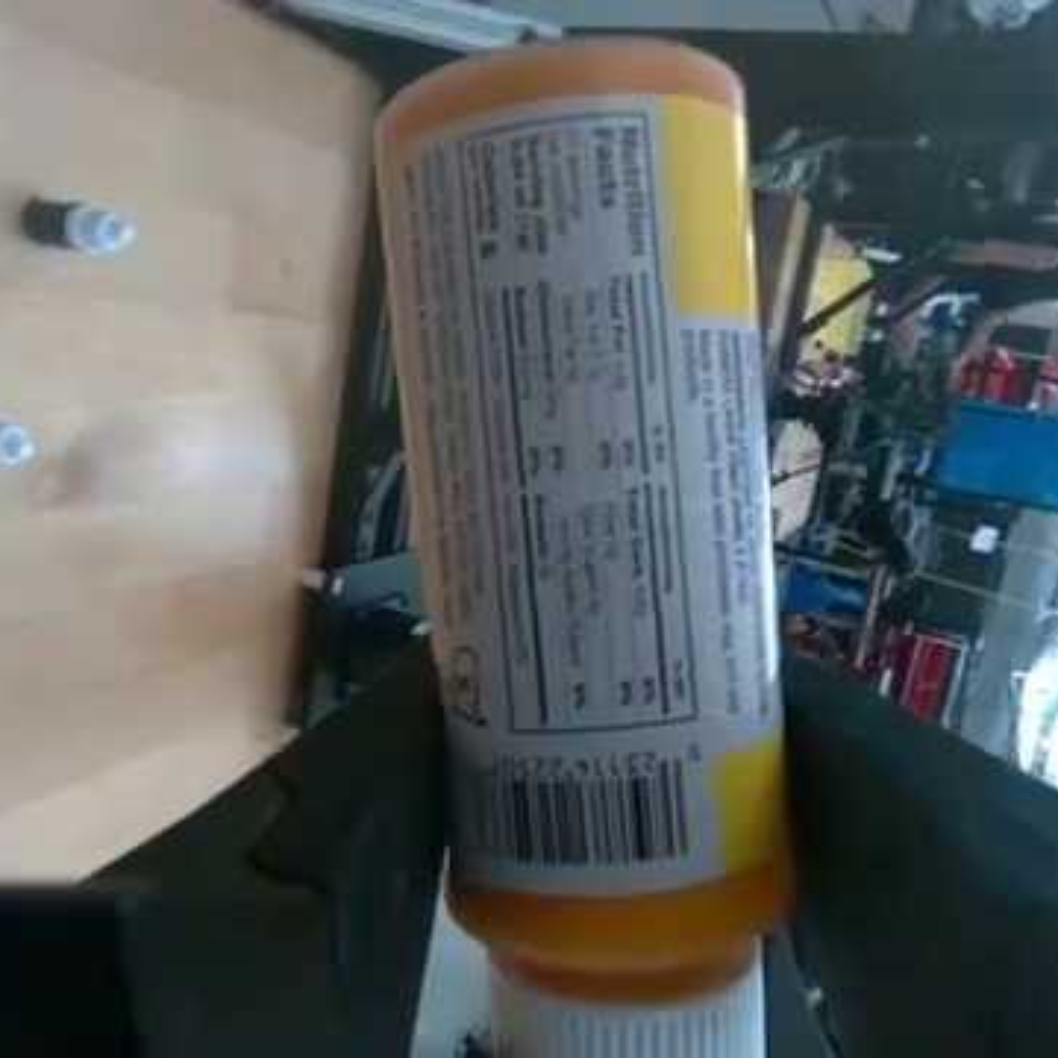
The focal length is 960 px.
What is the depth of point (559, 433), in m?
0.081
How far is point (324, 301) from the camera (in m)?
0.557
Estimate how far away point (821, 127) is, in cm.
47.6
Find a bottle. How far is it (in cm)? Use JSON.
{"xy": [559, 151], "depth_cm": 7.9}
